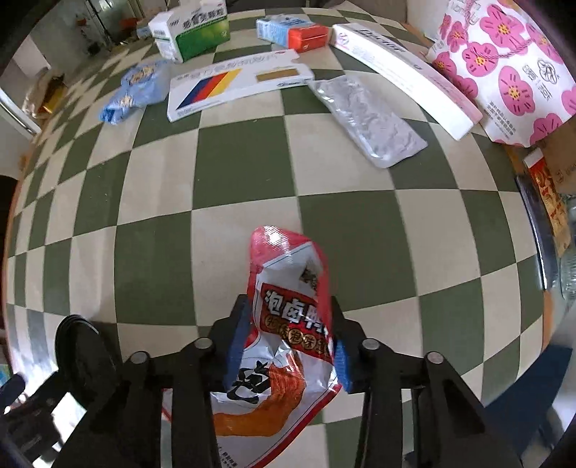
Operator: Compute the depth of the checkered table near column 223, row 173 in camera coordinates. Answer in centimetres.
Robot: 16.5 cm
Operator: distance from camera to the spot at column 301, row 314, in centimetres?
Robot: 10.3 cm
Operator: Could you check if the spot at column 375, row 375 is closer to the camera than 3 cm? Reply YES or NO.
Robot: NO
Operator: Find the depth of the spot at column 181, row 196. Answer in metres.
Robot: 0.161 m
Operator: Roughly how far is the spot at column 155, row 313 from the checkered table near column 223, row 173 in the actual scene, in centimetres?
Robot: 12.3 cm
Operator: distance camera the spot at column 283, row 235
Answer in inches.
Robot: 4.6 in
